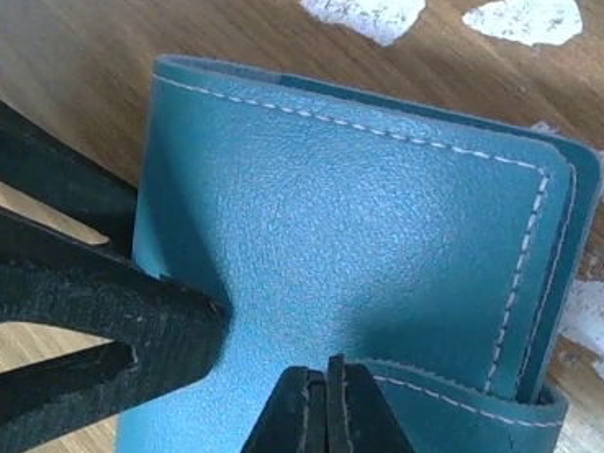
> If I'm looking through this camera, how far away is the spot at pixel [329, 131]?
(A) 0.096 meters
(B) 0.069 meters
A
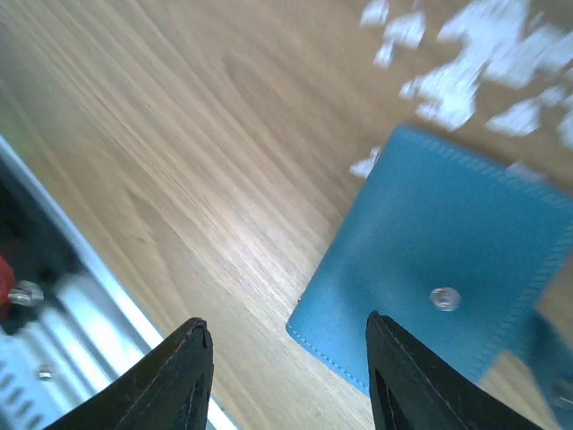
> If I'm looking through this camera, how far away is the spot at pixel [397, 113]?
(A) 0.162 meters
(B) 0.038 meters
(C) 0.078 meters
A
